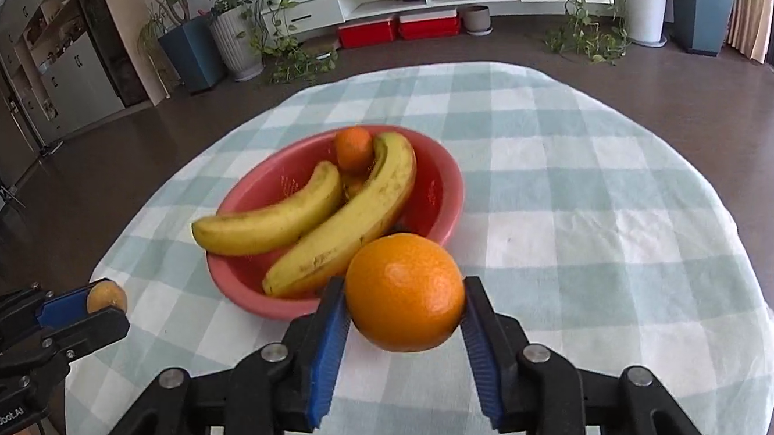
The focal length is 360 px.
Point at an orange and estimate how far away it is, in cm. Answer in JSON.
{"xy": [403, 286], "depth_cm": 10.1}
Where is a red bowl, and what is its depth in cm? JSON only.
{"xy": [245, 292], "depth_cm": 19.9}
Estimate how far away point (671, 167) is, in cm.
27.6
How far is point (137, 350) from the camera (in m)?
0.24
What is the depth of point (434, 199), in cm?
26.8
